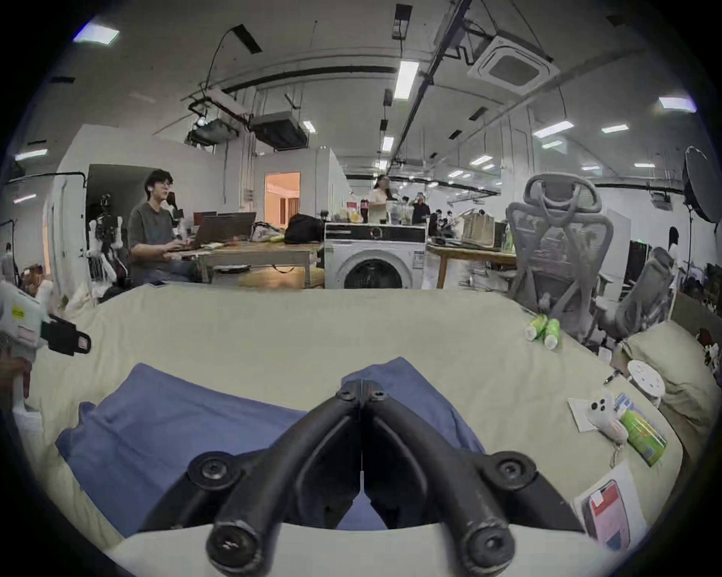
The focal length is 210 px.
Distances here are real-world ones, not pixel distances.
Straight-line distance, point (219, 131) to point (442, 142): 25.0 feet.
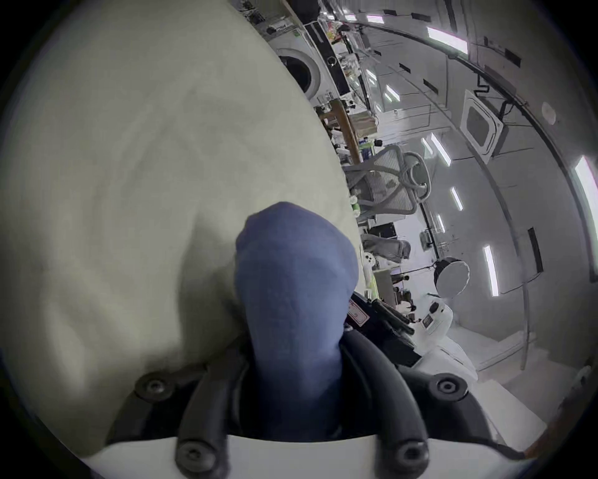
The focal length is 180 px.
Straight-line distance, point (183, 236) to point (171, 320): 0.1 feet.
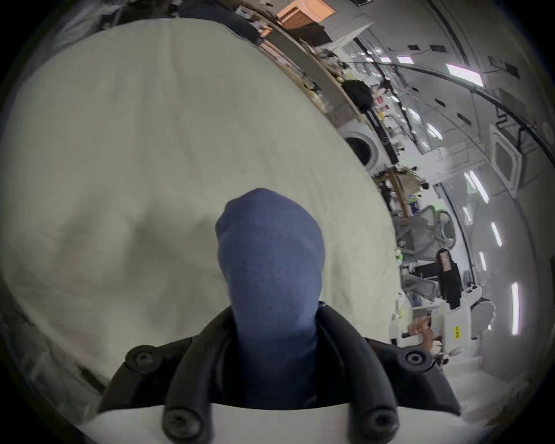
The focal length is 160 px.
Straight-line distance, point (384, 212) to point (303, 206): 3.5 feet.
